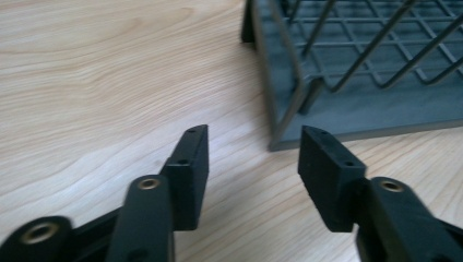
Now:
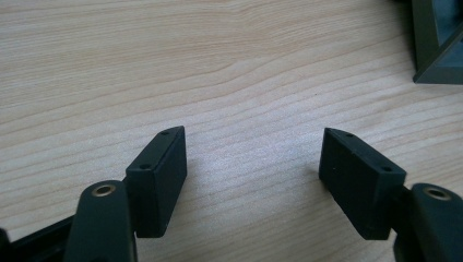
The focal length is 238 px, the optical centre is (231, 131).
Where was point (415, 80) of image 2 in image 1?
[270, 148]
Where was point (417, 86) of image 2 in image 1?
[271, 156]
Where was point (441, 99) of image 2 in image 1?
[291, 167]
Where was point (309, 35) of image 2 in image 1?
[169, 106]
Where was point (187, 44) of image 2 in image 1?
[22, 137]
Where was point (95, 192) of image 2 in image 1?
on the gripper
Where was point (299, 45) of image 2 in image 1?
[158, 120]
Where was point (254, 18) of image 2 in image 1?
[109, 89]
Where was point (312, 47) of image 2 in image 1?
[172, 121]
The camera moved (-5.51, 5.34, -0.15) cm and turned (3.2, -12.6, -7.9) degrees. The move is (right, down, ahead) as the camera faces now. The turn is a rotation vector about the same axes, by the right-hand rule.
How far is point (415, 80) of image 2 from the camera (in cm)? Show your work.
Same point in image 1: (270, 148)
Lens distortion: small
Corrected for the turn = (270, 148) rotated by (-3.2, 12.6, 7.9) degrees = (323, 172)
Parallax in x = 323 - 415 = -92 px
Pixels from centre = 323 - 231 = 92 px
Depth = (focal length * move right - pixels from centre * move ahead) / parallax = (238 * (-5.51) - 92 * (-0.15)) / (-92) = (-1311.38 - (-13.8)) / (-92) = -1297.58 / (-92) = 14.1 cm
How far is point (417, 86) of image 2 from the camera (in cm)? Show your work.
Same point in image 1: (271, 156)
Lens distortion: small
Corrected for the turn = (271, 156) rotated by (-3.2, 12.6, 7.9) degrees = (323, 181)
Parallax in y = 181 - 86 = 95 px
Pixels from centre = 181 - 131 = 50 px
Depth = (focal length * move down - pixels from centre * move ahead) / parallax = (238 * 5.34 - 50 * (-0.15)) / 95 = (1270.92 - (-7.5)) / 95 = 1278.42 / 95 = 13.5 cm
